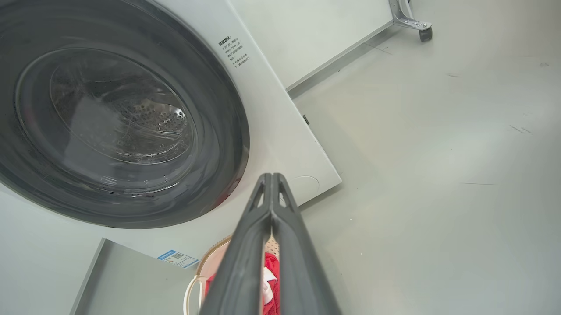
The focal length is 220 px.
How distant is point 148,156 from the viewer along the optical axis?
50.3cm

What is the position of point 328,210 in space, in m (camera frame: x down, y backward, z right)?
(0.102, -0.622, 0.137)

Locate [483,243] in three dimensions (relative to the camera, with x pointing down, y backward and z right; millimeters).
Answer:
(128, -383, 373)

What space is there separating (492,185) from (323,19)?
2.693 ft

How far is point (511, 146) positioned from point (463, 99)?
0.205m

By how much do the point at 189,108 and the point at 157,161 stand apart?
7.39 inches

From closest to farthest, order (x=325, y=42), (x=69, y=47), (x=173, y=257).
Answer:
1. (x=69, y=47)
2. (x=173, y=257)
3. (x=325, y=42)

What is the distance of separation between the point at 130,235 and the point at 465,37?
1250 mm

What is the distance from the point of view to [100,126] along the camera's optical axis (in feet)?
1.437

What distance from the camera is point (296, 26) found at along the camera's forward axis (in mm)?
851

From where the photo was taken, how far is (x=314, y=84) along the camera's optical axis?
1.110m

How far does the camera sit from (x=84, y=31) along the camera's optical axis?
0.941ft

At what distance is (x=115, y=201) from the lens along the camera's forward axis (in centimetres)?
50.1

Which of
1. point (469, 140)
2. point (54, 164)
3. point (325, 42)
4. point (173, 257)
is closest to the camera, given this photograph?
point (54, 164)

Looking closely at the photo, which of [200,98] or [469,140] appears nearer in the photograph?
[200,98]

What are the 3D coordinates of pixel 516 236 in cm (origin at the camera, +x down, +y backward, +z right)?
(11.0, -36.0, 41.6)

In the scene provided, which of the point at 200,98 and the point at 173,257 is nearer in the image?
the point at 200,98

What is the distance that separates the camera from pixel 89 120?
42.2cm

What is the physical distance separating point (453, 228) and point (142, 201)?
69.1 cm

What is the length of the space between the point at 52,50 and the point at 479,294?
0.772 metres

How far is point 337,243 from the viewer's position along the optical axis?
0.545 metres

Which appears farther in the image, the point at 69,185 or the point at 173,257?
the point at 173,257

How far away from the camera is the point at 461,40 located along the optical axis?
730mm
